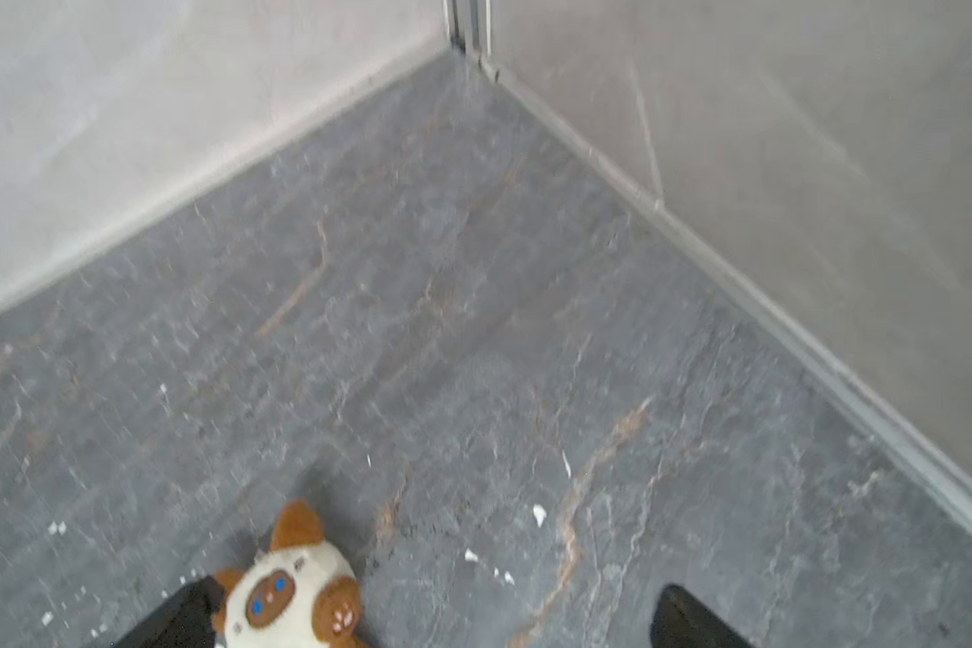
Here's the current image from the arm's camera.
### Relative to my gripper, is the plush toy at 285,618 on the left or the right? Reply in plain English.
Left, as far as I can tell.

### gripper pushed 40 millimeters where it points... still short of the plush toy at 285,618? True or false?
true

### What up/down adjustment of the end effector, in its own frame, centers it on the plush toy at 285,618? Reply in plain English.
About 136 millimeters down.

